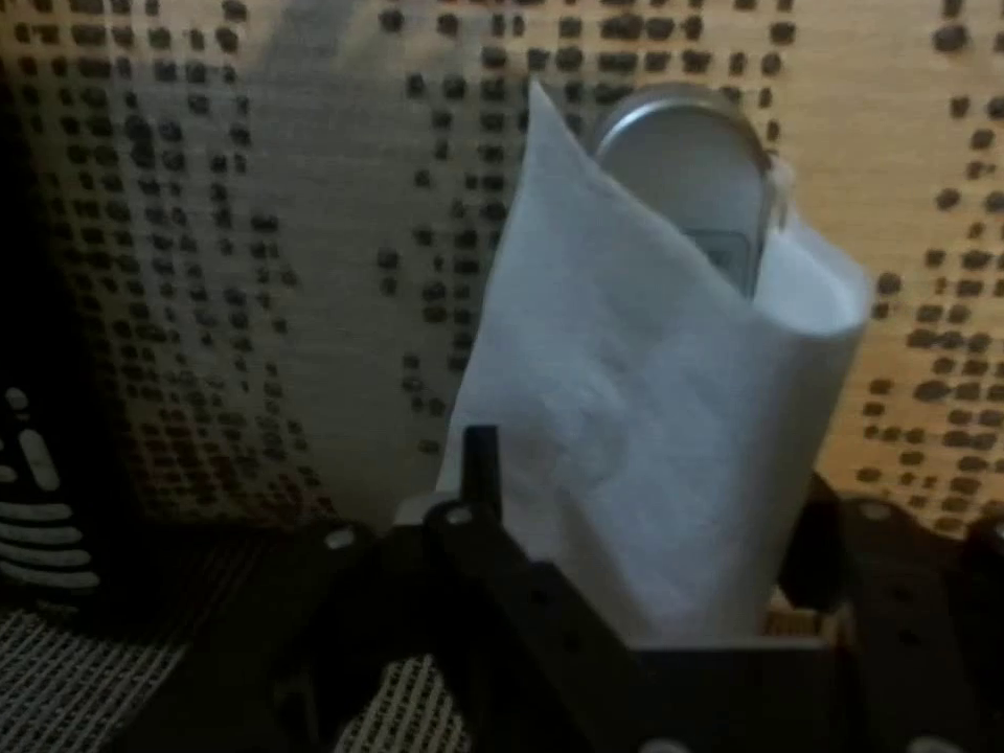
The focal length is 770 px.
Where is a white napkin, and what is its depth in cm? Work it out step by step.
Position in the image: (652, 383)
Opposite edges: (479, 329), (819, 444)
Span in the image = sqrt((819 - 479)**2 + (444 - 329)**2) = 359 px
Actual span ~ 6.9 cm
Distance = focal length * actual span / span in the image = 770 * 6.9 / 359 = 14.8 cm
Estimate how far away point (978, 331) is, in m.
0.185
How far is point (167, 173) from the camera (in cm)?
18.5
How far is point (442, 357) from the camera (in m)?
0.197
